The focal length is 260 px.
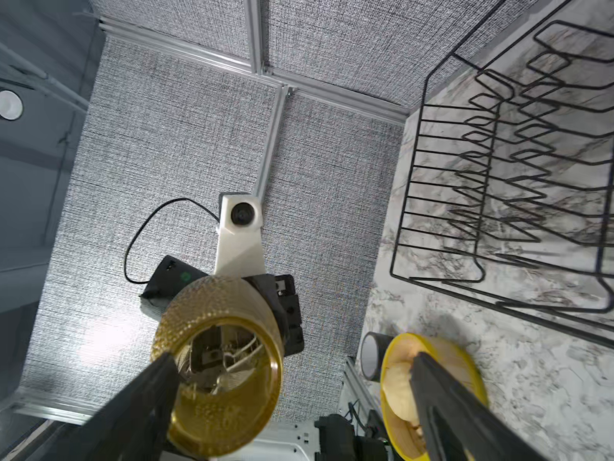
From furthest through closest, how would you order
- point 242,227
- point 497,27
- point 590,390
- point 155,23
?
1. point 155,23
2. point 497,27
3. point 590,390
4. point 242,227

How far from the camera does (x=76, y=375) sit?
0.717m

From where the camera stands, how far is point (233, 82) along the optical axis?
783mm

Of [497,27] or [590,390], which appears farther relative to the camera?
[497,27]

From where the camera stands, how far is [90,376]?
723mm

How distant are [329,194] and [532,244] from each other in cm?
54.7

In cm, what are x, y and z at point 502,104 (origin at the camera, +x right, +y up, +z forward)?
(31.6, 19.2, 43.1)

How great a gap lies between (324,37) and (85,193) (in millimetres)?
779

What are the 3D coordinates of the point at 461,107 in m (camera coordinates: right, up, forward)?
(0.288, 0.216, 0.495)

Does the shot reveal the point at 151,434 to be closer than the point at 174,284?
Yes

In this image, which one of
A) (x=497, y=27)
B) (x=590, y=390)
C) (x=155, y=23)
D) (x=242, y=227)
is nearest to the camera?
(x=242, y=227)

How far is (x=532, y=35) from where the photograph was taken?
404mm

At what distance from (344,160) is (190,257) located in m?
0.558

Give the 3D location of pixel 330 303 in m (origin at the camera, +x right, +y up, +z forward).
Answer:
(0.070, -0.214, 0.828)

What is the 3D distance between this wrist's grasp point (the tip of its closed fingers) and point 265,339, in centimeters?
1.7

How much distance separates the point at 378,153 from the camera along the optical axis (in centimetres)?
85.0

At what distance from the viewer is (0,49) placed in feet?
4.794

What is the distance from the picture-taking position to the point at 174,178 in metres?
0.758

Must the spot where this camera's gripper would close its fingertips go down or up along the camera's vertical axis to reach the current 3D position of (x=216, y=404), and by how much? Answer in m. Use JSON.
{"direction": "down", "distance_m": 0.023}

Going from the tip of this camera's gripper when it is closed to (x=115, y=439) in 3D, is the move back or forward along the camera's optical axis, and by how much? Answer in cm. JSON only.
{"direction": "back", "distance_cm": 3.3}

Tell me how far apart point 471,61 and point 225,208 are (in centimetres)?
60.5

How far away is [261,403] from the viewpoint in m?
0.106

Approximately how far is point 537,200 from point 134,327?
3.107 feet

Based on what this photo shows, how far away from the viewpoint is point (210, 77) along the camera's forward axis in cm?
77.2

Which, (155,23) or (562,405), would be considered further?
(155,23)

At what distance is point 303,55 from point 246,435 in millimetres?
789

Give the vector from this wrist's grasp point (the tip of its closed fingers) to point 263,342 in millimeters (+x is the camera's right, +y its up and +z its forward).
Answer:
(-12, 4, 13)
